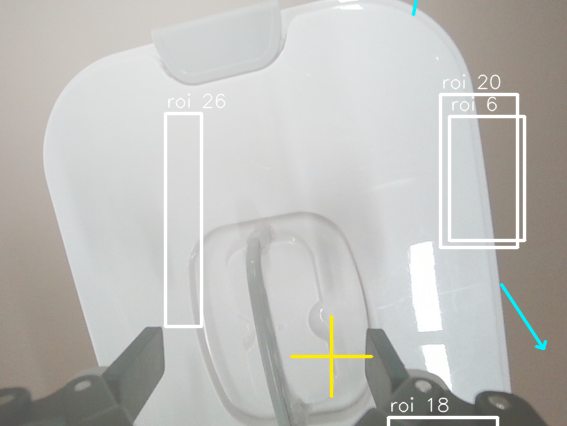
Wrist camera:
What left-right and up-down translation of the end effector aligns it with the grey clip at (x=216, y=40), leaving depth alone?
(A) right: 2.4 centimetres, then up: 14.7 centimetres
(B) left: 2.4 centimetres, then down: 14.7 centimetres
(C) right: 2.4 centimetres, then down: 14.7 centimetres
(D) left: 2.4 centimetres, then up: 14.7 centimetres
(D)
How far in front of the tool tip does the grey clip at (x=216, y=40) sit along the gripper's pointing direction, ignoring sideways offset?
1.4 centimetres
